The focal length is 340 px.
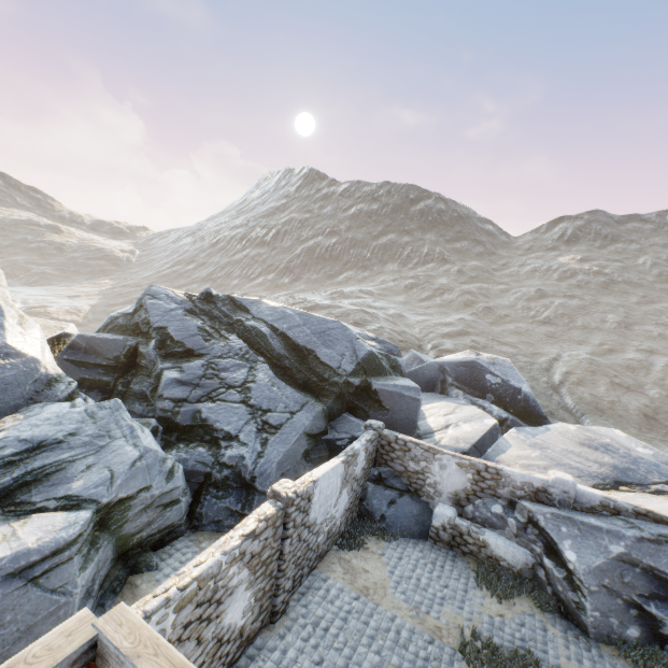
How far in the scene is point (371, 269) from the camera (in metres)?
79.9

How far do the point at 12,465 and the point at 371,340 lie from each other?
50.7 ft

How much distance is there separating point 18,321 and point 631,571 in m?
21.3

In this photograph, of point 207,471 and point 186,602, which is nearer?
point 186,602

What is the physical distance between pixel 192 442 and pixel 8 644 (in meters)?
6.25

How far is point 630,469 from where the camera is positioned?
14533mm

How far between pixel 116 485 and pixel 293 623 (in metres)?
5.46

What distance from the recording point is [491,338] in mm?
45419

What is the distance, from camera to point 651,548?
31.2ft

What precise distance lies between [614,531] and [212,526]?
1194 cm

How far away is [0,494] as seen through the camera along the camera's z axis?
315 inches

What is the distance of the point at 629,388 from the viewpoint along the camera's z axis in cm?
3569

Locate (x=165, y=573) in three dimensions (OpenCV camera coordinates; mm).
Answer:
(-4520, 6423, 9143)

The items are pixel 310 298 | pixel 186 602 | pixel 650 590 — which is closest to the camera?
pixel 186 602

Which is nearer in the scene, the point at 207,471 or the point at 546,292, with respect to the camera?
the point at 207,471

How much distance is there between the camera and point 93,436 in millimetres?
9806

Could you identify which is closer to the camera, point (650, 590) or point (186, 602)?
point (186, 602)

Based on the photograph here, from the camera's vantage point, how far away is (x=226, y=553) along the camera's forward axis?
6.38 meters

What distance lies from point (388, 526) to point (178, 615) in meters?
8.28

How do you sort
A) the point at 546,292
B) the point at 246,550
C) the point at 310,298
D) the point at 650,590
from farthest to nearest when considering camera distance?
the point at 546,292 > the point at 310,298 > the point at 650,590 > the point at 246,550

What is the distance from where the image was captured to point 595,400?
32.8 m

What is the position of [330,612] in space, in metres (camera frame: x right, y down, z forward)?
(-0.09, 7.10, 8.72)

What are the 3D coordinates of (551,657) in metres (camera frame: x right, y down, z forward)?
(5.30, 7.92, 8.39)
